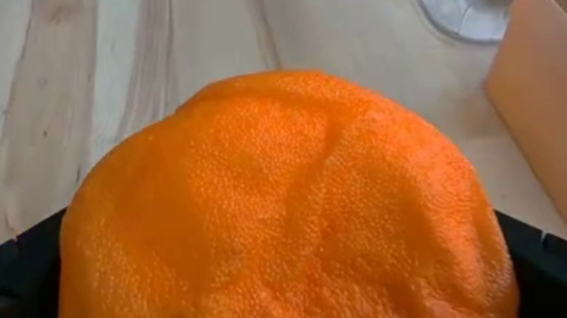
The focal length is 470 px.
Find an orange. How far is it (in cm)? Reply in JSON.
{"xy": [285, 255], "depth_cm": 6.2}
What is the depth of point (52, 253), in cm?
6.9
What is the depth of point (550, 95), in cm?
20.1
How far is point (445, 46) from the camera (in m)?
0.272
